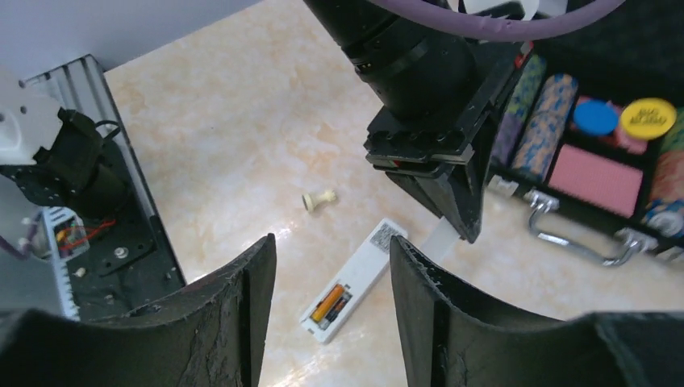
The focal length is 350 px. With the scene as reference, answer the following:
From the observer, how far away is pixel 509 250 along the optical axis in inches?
15.39

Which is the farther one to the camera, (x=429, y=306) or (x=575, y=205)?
(x=575, y=205)

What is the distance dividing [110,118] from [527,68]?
600 millimetres

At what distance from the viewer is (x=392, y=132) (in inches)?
8.22

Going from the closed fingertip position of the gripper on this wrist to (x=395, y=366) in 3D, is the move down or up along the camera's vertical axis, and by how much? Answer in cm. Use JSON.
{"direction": "down", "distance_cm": 15.0}

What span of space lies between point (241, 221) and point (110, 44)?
438mm

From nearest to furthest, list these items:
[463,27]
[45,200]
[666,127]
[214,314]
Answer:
[214,314], [463,27], [45,200], [666,127]

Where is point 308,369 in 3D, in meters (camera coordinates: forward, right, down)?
(0.352, -0.034, 0.176)

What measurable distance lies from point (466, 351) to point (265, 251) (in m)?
0.080

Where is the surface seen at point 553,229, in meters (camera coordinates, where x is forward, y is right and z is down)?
(0.396, 0.242, 0.038)

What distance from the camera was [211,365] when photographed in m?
0.073

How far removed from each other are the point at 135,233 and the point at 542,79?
555mm

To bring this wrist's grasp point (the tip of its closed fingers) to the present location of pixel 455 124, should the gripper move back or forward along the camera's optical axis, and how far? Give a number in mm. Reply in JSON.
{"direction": "forward", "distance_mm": 28}

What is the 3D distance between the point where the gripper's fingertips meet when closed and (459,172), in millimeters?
106

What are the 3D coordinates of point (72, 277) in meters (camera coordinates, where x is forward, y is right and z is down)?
(0.407, -0.319, 0.097)

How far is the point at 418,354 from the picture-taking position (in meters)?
0.099

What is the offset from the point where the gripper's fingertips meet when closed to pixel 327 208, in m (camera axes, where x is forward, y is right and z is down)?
(0.282, -0.015, -0.005)

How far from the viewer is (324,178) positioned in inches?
17.74

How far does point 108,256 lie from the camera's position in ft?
1.351

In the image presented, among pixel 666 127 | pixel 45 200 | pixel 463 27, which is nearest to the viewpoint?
pixel 463 27

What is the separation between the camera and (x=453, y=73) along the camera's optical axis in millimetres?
182

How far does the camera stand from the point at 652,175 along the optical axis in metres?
0.395

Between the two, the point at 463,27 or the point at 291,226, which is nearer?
the point at 463,27

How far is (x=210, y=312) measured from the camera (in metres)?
0.074

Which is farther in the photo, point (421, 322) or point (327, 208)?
point (327, 208)

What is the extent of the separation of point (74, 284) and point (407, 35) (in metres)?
0.455

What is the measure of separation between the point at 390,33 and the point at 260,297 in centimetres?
13.0
